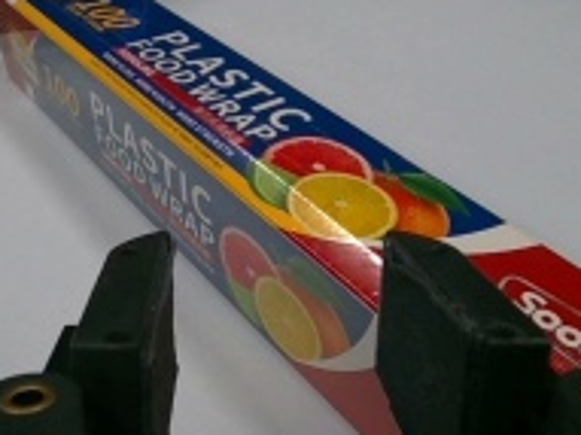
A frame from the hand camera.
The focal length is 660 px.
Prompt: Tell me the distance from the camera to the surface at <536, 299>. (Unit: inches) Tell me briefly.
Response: The camera is 6.4 inches from the surface at <536, 299>.

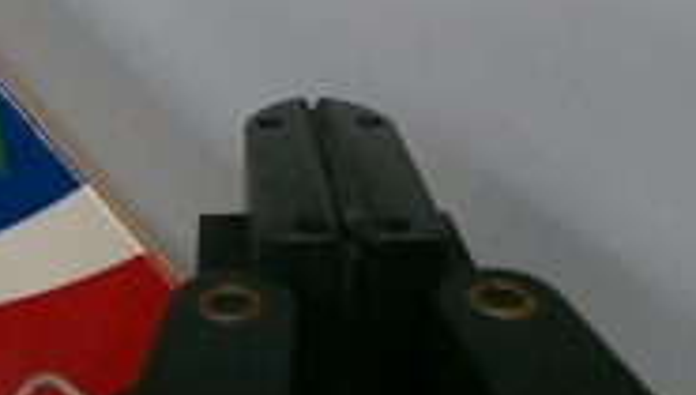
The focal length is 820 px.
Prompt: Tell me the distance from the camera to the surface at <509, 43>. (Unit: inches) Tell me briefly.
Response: The camera is 6.4 inches from the surface at <509, 43>.

